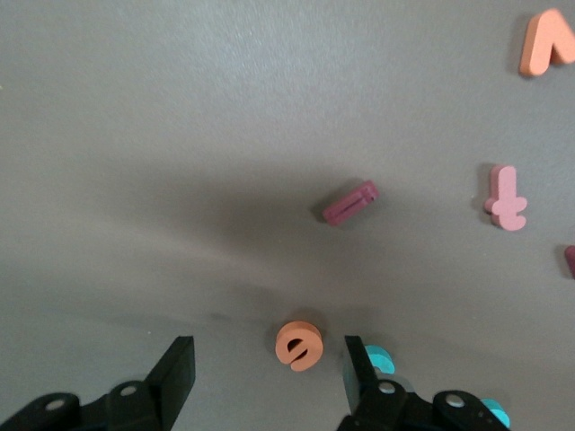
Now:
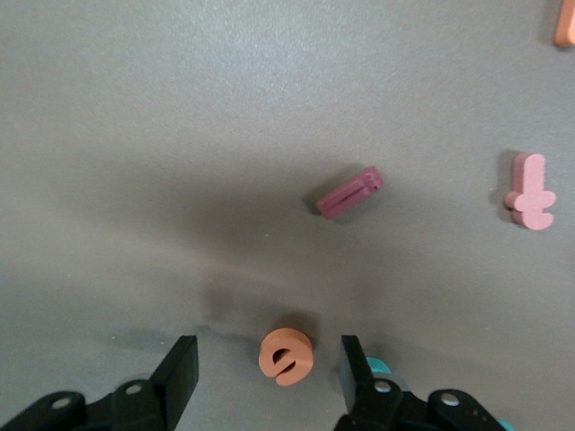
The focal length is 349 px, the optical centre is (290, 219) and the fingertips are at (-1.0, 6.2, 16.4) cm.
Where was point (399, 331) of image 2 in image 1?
[399, 322]
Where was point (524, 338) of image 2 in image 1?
[507, 325]
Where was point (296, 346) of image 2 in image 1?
[307, 336]
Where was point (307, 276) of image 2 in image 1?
[316, 274]
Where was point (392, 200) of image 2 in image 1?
[387, 208]
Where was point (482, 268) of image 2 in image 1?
[467, 265]
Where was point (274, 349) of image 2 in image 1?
[289, 339]
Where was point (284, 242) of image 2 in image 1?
[294, 246]
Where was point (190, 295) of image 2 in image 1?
[203, 287]
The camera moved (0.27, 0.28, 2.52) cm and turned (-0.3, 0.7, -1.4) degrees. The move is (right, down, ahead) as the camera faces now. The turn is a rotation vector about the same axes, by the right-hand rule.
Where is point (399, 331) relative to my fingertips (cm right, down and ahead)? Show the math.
Same point in image 1: (399, 322)
Lens distortion: small
Corrected for the turn = (399, 322) rotated by (0.3, -0.7, 1.4) degrees = (392, 322)
Shift in y = 322 - 331 = -9 px, too small to triangulate
Estimated depth ≈ 16.7 cm
Right of the camera = (x - centre x) × depth / focal length = (399 - 290) × 16.7 / 349 = 5.2 cm
Down from the camera = (y - centre y) × depth / focal length = (331 - 219) × 16.7 / 349 = 5.4 cm
From the fingertips = (right, down, depth) - fingertips = (5.2, 5.4, 16.7) - (-1.0, 6.2, 16.4) = (6.2, -0.8, 0.3) cm
Is that point where the fingertips would close? no
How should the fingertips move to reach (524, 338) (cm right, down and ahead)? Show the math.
Same point in image 1: (507, 325)
Lens distortion: small
Corrected for the turn = (507, 325) rotated by (0.3, -0.7, 1.4) degrees = (498, 327)
Shift in x = 498 - 524 = -26 px
Pixels from centre = 498 - 290 = 208 px
Depth = (focal length × move right - pixels from centre × move ahead) / shift = (349 × 0.27 - 208 × 2.52) / (-26) = (94.23 - 524.16) / (-26) = -429.93 / (-26) = 16.5 cm
Right of the camera ≈ 11.2 cm
Down from the camera ≈ 5.7 cm
From the fingertips = (right, down, depth) - fingertips = (11.2, 5.7, 16.5) - (-1.0, 6.2, 16.4) = (12.2, -0.5, 0.1) cm
Is that point where the fingertips would close? no
